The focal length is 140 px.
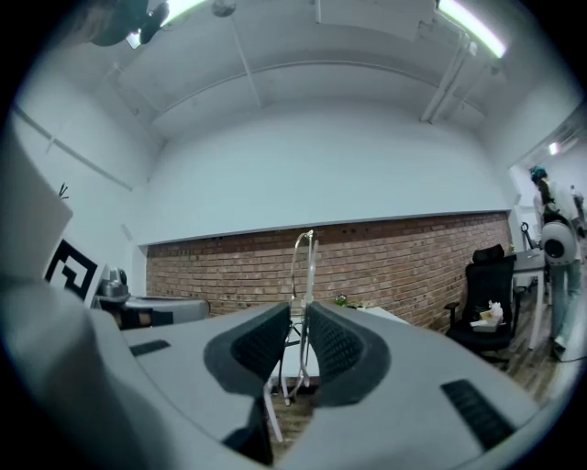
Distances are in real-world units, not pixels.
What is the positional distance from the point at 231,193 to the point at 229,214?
7.63 inches

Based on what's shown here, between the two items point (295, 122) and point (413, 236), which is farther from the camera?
point (295, 122)

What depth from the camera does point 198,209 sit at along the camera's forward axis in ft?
3.579

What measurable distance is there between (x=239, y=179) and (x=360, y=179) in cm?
102.1

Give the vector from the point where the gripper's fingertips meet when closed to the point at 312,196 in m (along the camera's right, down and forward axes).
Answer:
(0.121, -0.331, 0.912)

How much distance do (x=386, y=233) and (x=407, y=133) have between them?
125.1cm

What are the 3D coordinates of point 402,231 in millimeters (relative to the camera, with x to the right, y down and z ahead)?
(906, -17, 1029)

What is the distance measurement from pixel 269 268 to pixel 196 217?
0.801 m

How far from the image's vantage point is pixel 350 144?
110.9cm

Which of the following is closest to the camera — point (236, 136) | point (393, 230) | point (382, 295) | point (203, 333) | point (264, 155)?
point (203, 333)

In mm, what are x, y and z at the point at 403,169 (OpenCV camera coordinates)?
(965, -588, 1014)

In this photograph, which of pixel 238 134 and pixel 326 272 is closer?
pixel 326 272

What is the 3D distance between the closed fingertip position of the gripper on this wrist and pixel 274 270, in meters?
0.996

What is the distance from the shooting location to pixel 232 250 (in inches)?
44.51

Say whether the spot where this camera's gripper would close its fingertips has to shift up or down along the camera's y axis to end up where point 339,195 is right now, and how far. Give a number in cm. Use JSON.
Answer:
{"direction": "up", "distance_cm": 33.9}

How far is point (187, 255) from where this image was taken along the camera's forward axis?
1162mm

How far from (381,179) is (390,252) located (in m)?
0.612

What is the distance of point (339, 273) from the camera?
1.009m

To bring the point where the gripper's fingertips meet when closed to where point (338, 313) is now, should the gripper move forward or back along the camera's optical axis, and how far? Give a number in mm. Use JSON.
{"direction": "back", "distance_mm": 24}

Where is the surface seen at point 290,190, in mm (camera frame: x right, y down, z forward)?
(-54, -337, 1046)

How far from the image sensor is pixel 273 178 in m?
1.083

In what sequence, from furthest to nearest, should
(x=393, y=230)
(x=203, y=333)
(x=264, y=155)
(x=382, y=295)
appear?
(x=264, y=155), (x=393, y=230), (x=382, y=295), (x=203, y=333)

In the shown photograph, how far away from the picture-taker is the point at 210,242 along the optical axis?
1.168m

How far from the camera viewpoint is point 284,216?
3.289ft

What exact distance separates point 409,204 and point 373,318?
1.266 metres

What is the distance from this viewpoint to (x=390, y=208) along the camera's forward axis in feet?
3.098
